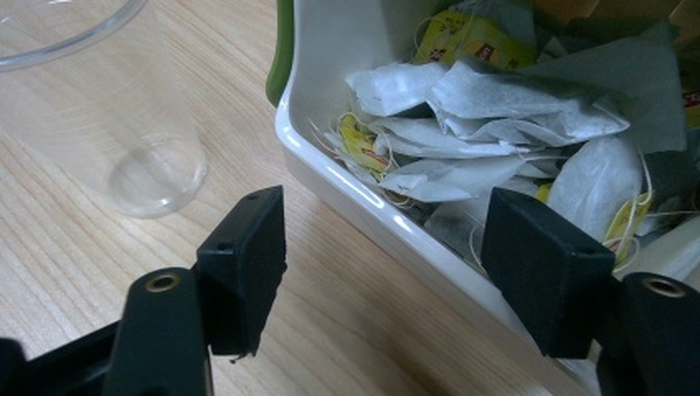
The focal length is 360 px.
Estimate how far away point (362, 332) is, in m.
0.144
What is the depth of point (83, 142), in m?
0.114
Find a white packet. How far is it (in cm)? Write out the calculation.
Location: (596, 185)
Edges: (570, 160), (623, 202)
Apparent size = √((623 - 570)² + (202 - 160)²) = 68 px
Actual size ≈ 1.9 cm
Depth = focal length · actual size / apparent size = 360 · 1.9 / 68 = 10.1 cm
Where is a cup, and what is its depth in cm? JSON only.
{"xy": [93, 109], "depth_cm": 10.6}
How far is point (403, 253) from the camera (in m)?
0.105
